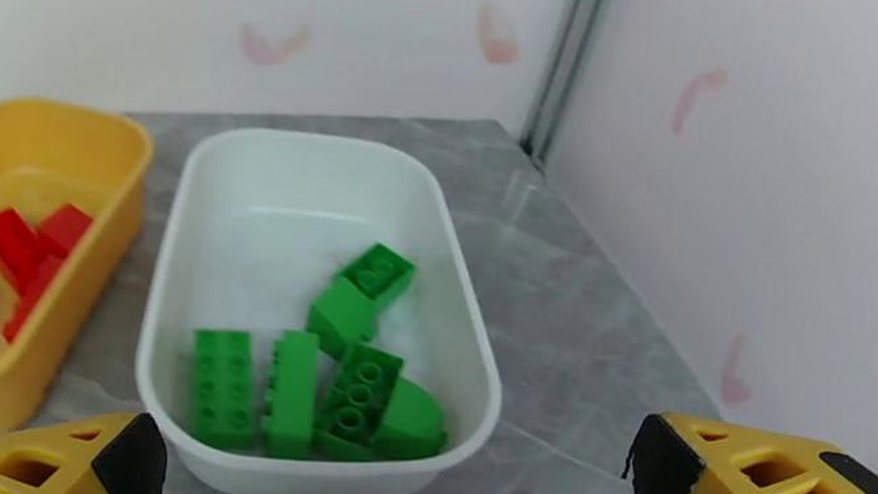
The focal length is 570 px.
### Are my finger tips less than 200 millimetres off from the yellow tray at <31, 157>?
Nope

### How far ahead of your fingertips is the white tray at <274, 210>, counting only the way the gripper faces? Reply in plain English.
Around 286 millimetres to go.

### Should the end effector go left or right so it's aligned with the white tray at <274, 210>? Reply in plain English.
Confirmed: left.

